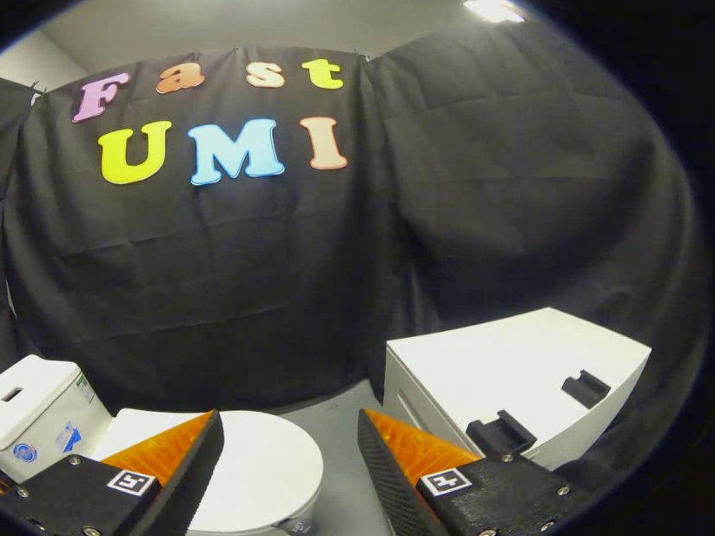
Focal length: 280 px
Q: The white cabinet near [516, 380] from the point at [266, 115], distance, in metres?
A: 1.322 metres
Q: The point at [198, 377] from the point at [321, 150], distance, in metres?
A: 1.207 metres
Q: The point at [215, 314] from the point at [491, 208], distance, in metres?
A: 1.049 metres
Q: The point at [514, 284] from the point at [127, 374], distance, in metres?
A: 1.459 metres
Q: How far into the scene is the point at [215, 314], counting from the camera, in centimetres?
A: 94.7 centimetres
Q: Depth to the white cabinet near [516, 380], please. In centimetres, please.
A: 30.4 centimetres
